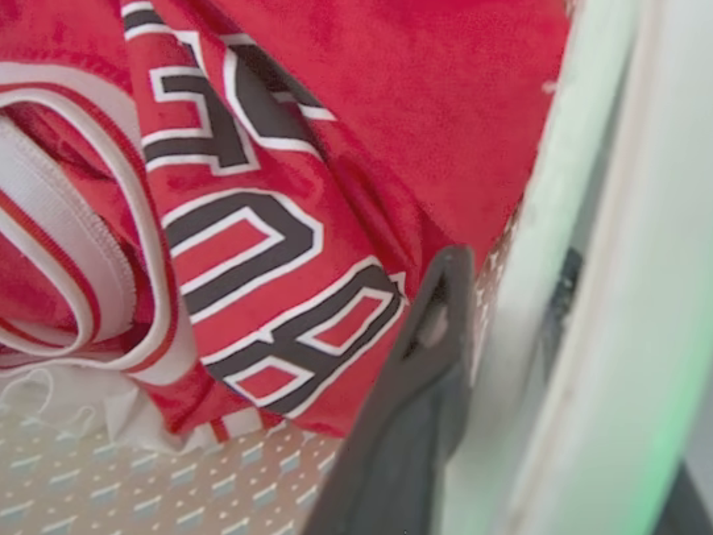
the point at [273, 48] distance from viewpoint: 16.5 cm
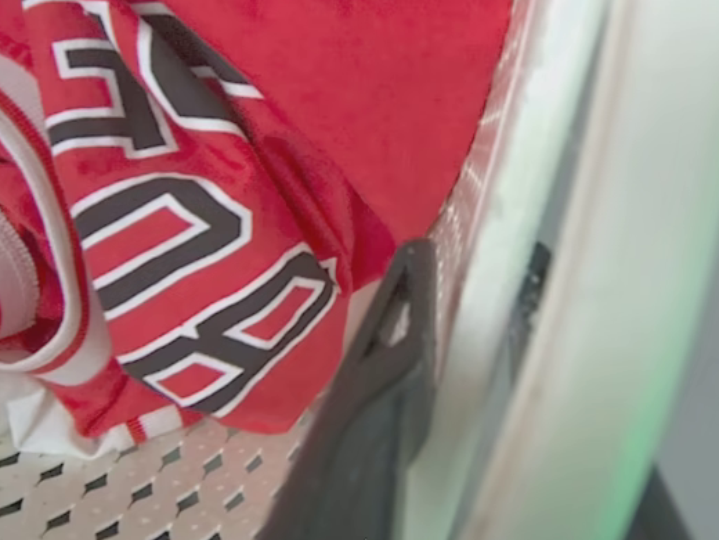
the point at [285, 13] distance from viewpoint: 16.5 cm
